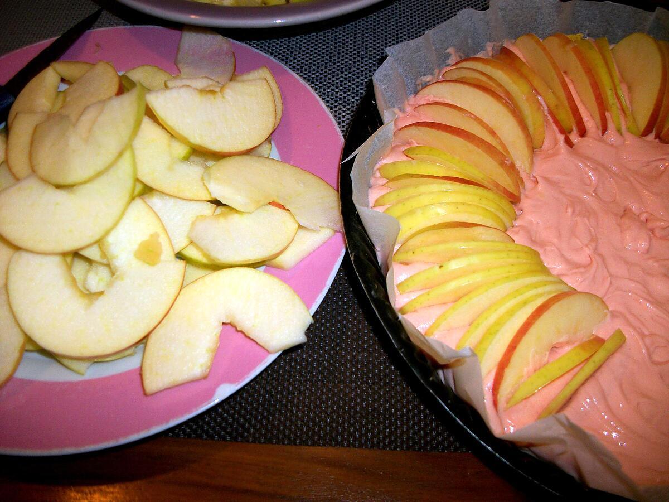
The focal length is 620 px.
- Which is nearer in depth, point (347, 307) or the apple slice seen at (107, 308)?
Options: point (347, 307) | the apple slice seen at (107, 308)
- the apple slice seen at (107, 308)
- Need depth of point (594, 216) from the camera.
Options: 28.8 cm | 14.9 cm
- 28.8 cm
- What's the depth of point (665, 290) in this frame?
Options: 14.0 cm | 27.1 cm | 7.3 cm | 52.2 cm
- 27.1 cm
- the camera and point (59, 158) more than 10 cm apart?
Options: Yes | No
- Yes
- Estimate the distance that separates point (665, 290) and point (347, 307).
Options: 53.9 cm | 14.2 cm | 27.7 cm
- 14.2 cm
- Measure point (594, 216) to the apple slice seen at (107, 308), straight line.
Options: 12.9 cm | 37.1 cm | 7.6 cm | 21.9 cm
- 21.9 cm
